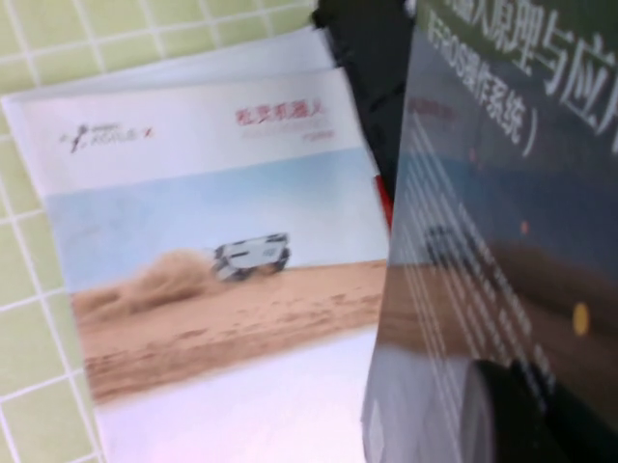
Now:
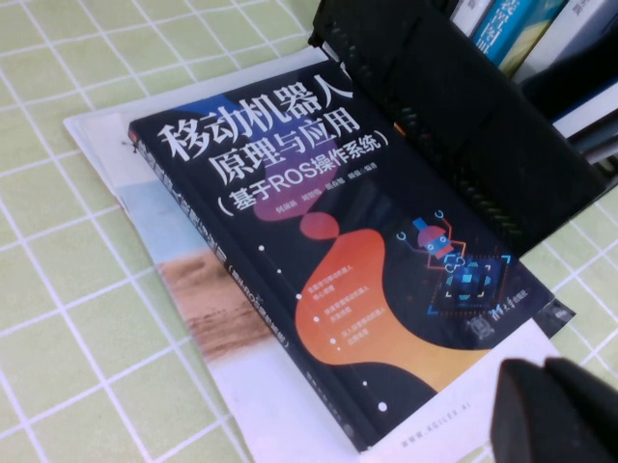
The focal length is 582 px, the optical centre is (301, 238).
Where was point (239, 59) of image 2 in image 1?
[222, 31]
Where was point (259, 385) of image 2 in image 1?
[140, 432]
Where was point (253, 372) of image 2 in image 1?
[138, 419]
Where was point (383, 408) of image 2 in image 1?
out of view
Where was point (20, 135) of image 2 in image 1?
out of view
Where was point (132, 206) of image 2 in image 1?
[56, 218]
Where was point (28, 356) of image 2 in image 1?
out of view
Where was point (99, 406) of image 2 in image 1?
out of view
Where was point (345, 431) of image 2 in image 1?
out of view
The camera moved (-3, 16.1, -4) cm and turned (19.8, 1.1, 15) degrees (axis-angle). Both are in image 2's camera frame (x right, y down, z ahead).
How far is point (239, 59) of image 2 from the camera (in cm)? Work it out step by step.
Match in image 1: (222, 31)
Lens distortion: small
With the camera's turn undone = (222, 31) rotated by (-19.8, -1.1, -15) degrees = (192, 265)
Shift in y = 265 - 59 = 206 px
Pixels from centre = 265 - 238 = 27 px
Depth = (focal length * move down - pixels from centre * move ahead) / shift = (582 * 16.1 - 27 * (-4)) / 206 = (9370.2 - (-108)) / 206 = 9478.2 / 206 = 46.0 cm
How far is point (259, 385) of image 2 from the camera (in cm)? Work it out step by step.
Match in image 1: (140, 432)
Lens distortion: small
With the camera's turn undone = (140, 432) rotated by (-19.8, -1.1, -15) degrees = (190, 746)
Shift in y = 746 - 385 = 361 px
Pixels from centre = 746 - 238 = 508 px
Depth = (focal length * move down - pixels from centre * move ahead) / shift = (582 * 16.1 - 508 * (-4)) / 361 = (9370.2 - (-2032)) / 361 = 11402.2 / 361 = 31.6 cm
